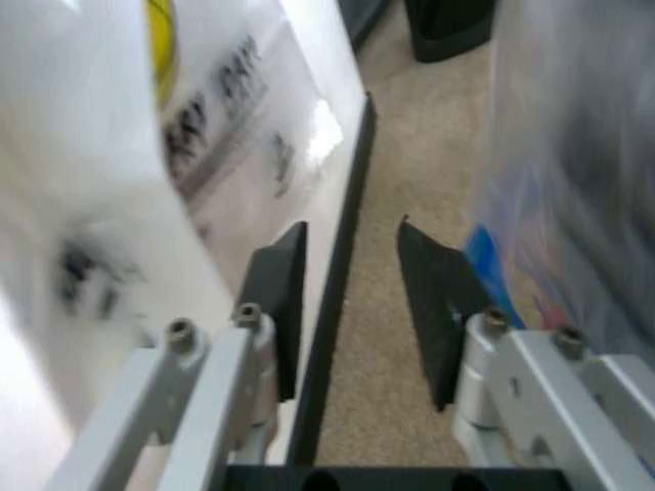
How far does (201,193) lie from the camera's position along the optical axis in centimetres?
25.0

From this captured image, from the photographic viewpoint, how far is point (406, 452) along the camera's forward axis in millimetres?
363

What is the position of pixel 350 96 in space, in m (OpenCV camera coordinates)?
(0.049, -0.218, 0.645)

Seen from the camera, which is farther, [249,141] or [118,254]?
[249,141]

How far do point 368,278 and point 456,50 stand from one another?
495 millimetres

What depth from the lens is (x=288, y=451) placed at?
364mm

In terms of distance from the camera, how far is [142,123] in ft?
0.427

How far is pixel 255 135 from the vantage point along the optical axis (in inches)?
10.94

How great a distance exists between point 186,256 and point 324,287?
1.112 feet

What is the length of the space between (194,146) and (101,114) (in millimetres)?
101

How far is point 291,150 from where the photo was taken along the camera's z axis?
1.035ft

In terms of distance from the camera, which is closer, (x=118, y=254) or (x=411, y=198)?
(x=118, y=254)

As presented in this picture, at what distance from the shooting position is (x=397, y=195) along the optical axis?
0.583 meters

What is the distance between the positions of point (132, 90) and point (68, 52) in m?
0.031

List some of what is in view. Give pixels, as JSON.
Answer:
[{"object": "garbage bag", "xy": [573, 174]}]

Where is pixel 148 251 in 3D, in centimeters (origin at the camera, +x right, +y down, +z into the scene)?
(-8.3, 0.2, 15.4)

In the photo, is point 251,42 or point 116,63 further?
point 251,42

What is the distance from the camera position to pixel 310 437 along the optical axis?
395 mm
